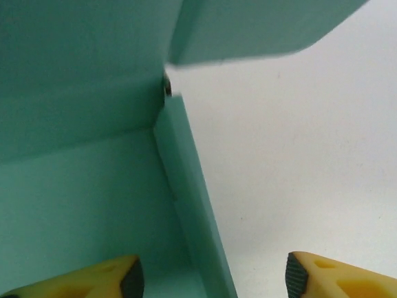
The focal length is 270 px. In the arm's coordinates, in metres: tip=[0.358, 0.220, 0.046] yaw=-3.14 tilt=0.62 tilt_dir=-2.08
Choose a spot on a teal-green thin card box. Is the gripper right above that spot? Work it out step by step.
Teal-green thin card box: at (81, 193)
Going straight down, the gripper lands at: (196, 250)
Offset right in the picture ~ -0.046 m
Offset up in the picture ~ 0.026 m
Picture right, in the arm's axes = (cos(yaw), sin(yaw)) = (cos(-3.14), sin(-3.14)) = (-1.000, -0.002)
Picture up, in the arm's axes = (-sin(yaw), cos(yaw)) = (0.002, -1.000)
Move = offset right * picture right + offset up * picture up = -0.046 * (-1.000, -0.002) + 0.026 * (0.002, -1.000) = (0.046, -0.026) m
New position = tip + move = (0.358, 0.220) + (0.046, -0.026) = (0.404, 0.194) m
Distance to move = sqrt(0.046**2 + (-0.026)**2) = 0.053 m
Lined up (within 0.02 m)? 0.053 >= 0.02, so no
